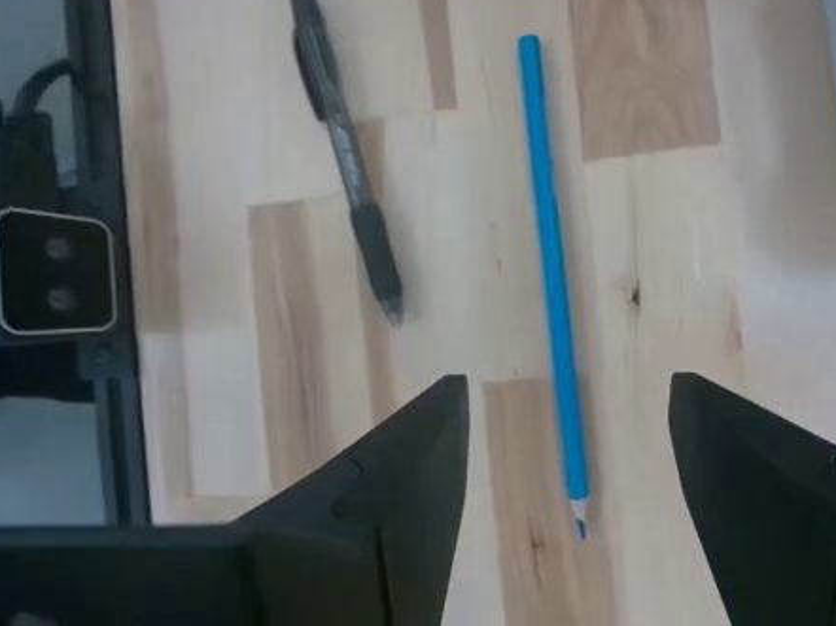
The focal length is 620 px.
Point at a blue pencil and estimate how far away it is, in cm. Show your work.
Position in the image: (528, 46)
Opposite edges: (529, 36), (582, 540)
Span in the image = sqrt((582 - 529)**2 + (540 - 36)**2) = 507 px
Physical span ~ 17.7 cm
Distance = focal length * physical span / span in the image = 620 * 17.7 / 507 = 21.6 cm
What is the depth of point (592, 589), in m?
0.21
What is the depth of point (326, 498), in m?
0.06
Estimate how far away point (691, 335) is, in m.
0.21
